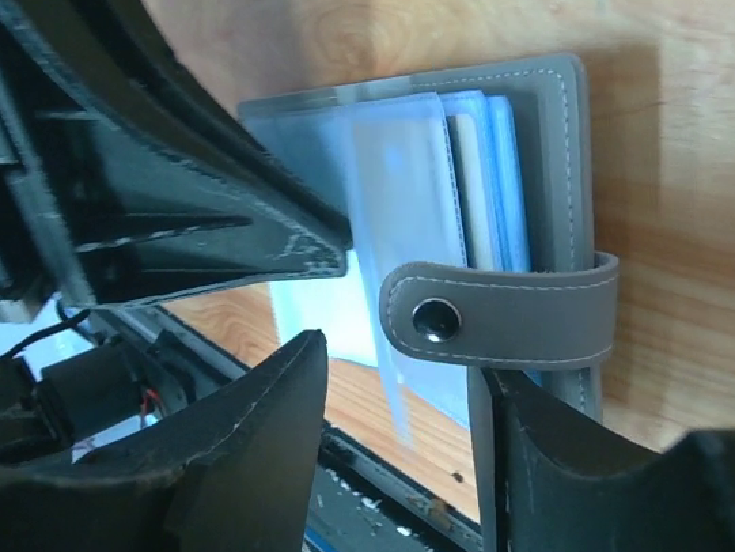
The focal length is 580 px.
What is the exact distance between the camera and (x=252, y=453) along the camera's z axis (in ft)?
0.283

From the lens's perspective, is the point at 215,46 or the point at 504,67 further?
the point at 215,46

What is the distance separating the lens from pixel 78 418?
0.435m

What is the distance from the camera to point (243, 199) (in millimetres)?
176

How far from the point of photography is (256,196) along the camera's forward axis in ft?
0.576

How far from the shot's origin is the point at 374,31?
0.566 ft

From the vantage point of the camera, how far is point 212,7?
0.775 feet

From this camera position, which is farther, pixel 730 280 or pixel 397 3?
pixel 397 3

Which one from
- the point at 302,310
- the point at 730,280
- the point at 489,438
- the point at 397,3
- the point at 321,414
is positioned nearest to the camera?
the point at 489,438

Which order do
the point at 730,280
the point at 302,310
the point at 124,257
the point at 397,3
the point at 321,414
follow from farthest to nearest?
the point at 302,310 → the point at 124,257 → the point at 397,3 → the point at 321,414 → the point at 730,280

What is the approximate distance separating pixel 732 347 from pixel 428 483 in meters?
0.141

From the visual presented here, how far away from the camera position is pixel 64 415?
1.411 ft

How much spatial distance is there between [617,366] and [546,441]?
79 millimetres

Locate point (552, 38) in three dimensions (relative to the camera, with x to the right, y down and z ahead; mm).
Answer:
(43, -54, 130)

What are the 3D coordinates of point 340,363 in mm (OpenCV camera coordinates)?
(-11, 38, 253)

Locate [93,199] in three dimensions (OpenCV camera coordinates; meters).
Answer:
(-0.079, -0.022, 0.176)

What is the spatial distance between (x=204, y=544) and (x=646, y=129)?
0.113 metres

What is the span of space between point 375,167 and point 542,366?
3.34 inches

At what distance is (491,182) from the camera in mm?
140

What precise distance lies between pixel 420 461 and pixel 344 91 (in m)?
0.142

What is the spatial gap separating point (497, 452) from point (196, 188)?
0.126 meters

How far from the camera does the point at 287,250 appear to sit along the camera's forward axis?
0.622 ft

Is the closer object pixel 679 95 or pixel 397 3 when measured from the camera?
pixel 679 95
